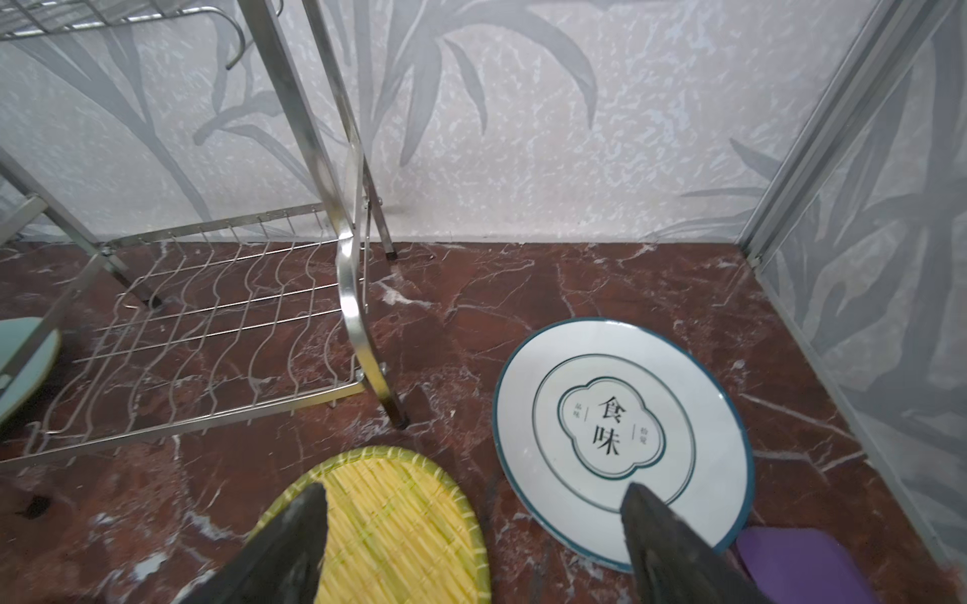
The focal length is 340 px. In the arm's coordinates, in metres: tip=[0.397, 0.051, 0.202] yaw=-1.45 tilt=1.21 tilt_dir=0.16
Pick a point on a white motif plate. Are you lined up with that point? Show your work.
White motif plate: at (622, 440)
Spot straight below the gripper: (498, 583)
Error right in the image: about 0.111 m
Error up in the image: about 0.088 m
Image right, in the arm's axes = (cos(yaw), sin(yaw)) = (cos(-1.45), sin(-1.45)) = (0.121, -0.993)
Image up, in the arm's axes = (-sin(yaw), cos(yaw)) = (0.993, 0.121)
Move = error right * image right + error up * image up = 0.111 * (0.121, -0.993) + 0.088 * (0.993, 0.121) = (0.101, -0.100) m
Target = tip + move = (0.397, 0.051) + (0.101, -0.100) = (0.498, -0.049) m
Length of the move = sqrt(0.101^2 + (-0.100)^2) = 0.142 m
Lined up (within 0.02 m)? 0.142 >= 0.02, so no
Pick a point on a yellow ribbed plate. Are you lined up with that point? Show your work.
Yellow ribbed plate: at (398, 523)
Spot straight below the gripper: (498, 583)
Error right in the image: about -0.074 m
Error up in the image: about 0.035 m
Image right, in the arm's axes = (cos(yaw), sin(yaw)) = (cos(-1.45), sin(-1.45)) = (0.121, -0.993)
Image up, in the arm's axes = (-sin(yaw), cos(yaw)) = (0.993, 0.121)
Move = error right * image right + error up * image up = -0.074 * (0.121, -0.993) + 0.035 * (0.993, 0.121) = (0.026, 0.078) m
Target = tip + move = (0.397, 0.051) + (0.026, 0.078) = (0.423, 0.129) m
Length of the move = sqrt(0.026^2 + 0.078^2) = 0.082 m
Lined up (within 0.02 m)? 0.082 >= 0.02, so no
